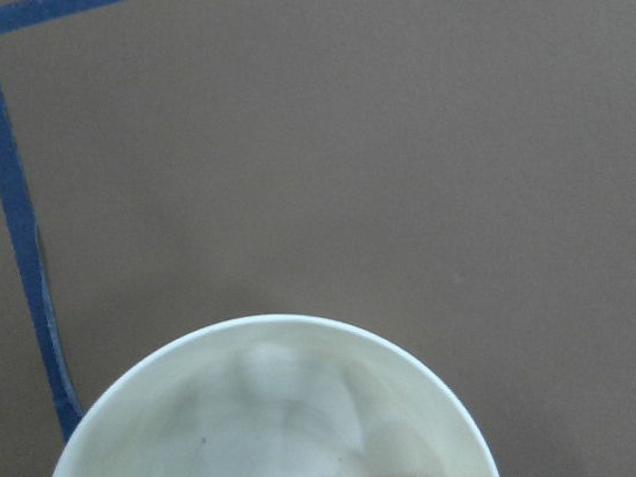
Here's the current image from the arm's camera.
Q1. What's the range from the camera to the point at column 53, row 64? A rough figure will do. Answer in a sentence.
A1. The camera is separated from the point at column 53, row 64 by 8 in.

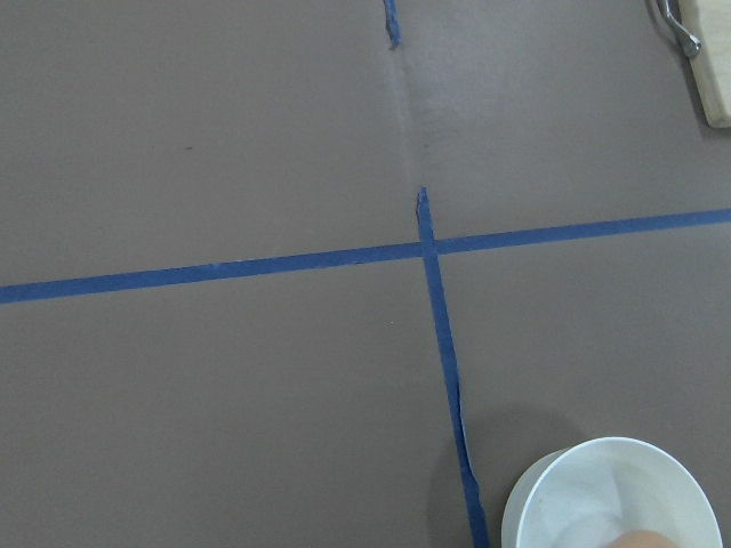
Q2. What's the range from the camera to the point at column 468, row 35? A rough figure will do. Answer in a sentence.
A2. The camera is separated from the point at column 468, row 35 by 15 in.

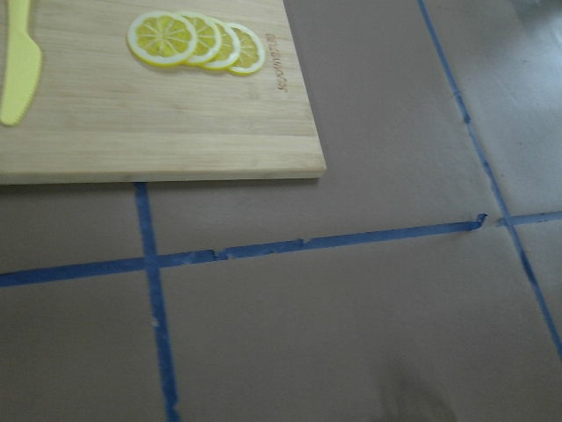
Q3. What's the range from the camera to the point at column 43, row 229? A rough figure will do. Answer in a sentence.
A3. The camera is separated from the point at column 43, row 229 by 12 in.

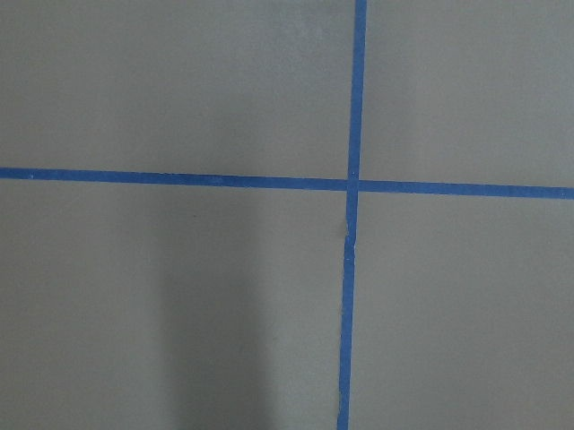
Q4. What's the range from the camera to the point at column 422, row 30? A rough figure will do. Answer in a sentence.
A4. The camera is separated from the point at column 422, row 30 by 14 in.

